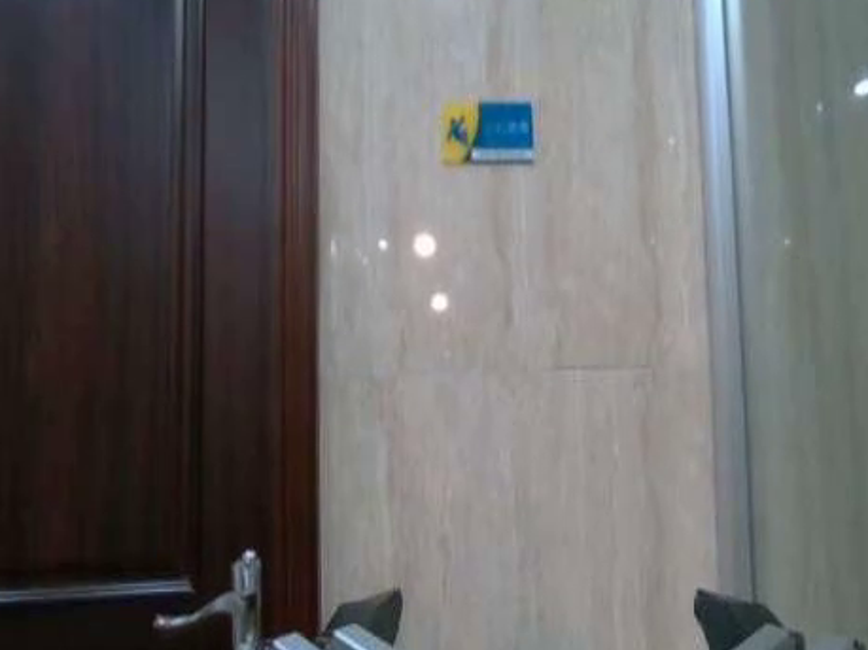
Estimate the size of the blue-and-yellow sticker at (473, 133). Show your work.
True size ≈ 12.0 cm
Endpoints: (441, 133), (532, 133)
Size in pixels = 532 - 441 = 91 px
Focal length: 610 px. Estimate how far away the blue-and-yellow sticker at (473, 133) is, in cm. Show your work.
Depth = focal length · true size / size in pixels = 610 · 12.0 / 91 = 80.4 cm
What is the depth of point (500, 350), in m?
0.785
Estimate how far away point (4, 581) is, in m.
0.805
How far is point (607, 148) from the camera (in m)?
0.823
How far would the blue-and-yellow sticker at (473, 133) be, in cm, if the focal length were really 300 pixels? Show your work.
Depth = focal length · true size / size in pixels = 300 · 12.0 / 91 = 39.6 cm
